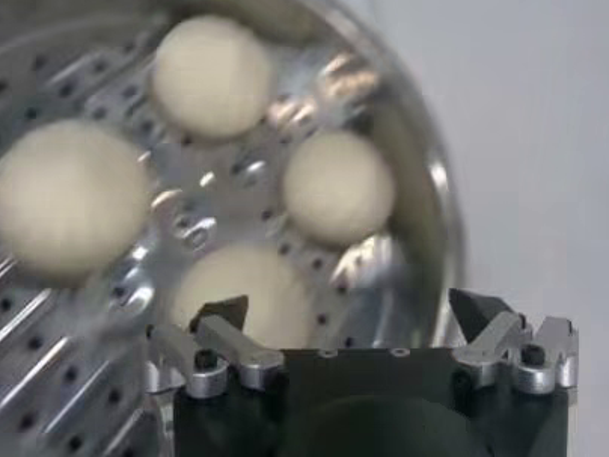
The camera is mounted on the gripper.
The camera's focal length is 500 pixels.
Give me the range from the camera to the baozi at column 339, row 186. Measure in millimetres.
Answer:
approx. 297 millimetres
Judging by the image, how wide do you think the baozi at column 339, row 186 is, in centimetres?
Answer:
approx. 6.6 centimetres
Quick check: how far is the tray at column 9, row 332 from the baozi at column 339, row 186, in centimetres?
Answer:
approx. 18.5 centimetres
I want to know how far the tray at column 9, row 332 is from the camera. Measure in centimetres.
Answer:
approx. 23.5 centimetres
